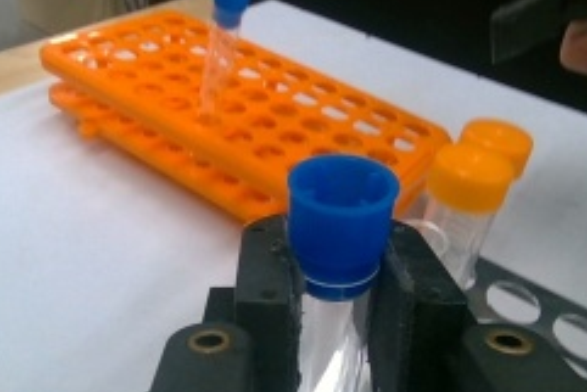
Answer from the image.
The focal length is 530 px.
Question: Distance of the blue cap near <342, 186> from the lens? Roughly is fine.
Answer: Approximately 0.09m.

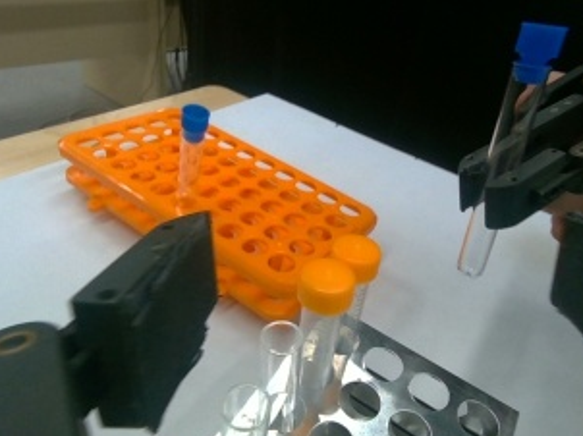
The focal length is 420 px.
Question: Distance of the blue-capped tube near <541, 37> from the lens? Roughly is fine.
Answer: Approximately 0.15m.

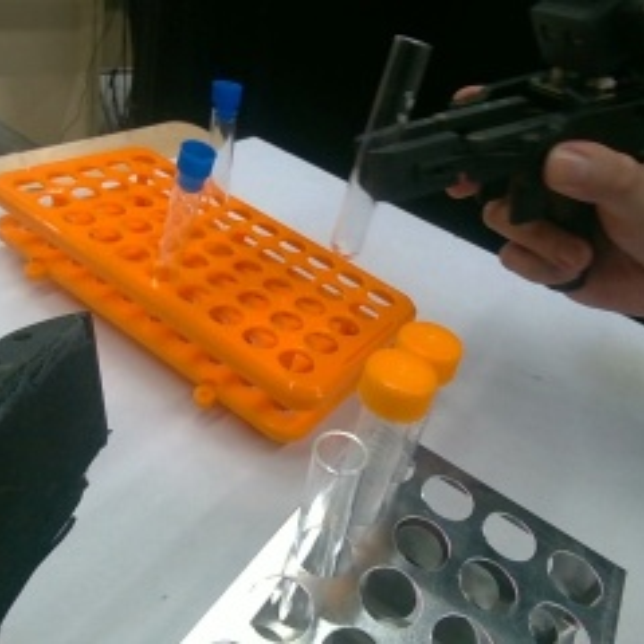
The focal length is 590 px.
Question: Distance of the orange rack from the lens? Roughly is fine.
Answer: Approximately 0.30m.

